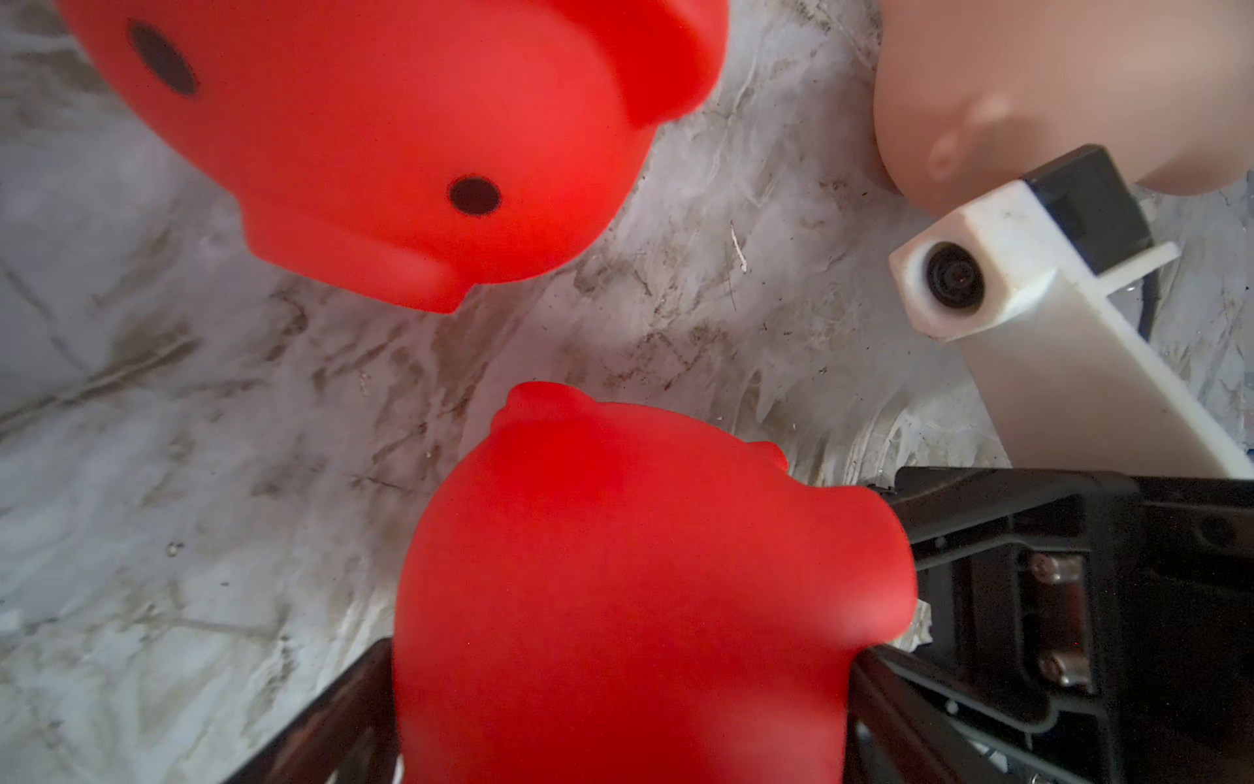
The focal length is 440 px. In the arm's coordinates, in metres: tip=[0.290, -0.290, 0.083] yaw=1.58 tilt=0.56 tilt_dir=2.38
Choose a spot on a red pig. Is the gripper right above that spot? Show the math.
Red pig: pixel (646, 556)
Where the gripper would land: (619, 657)
Gap right in the image ≈ -0.003 m
Gap up in the image ≈ 0.028 m
Image right, in the arm's axes = (cos(yaw), sin(yaw)) = (cos(1.58), sin(1.58)) = (-0.009, 1.000)
Image up, in the arm's axes = (-sin(yaw), cos(yaw)) = (-1.000, -0.009)
Move = gap right · image right + gap up · image up = -0.003 · (-0.009, 1.000) + 0.028 · (-1.000, -0.009) = (-0.028, -0.003) m
Target = tip + move = (0.290, -0.290) + (-0.028, -0.003) = (0.262, -0.293) m
Distance to move = √((-0.028)² + (-0.003)²) = 0.028 m
Lined up (within 0.02 m)? 0.028 ≥ 0.02, so no
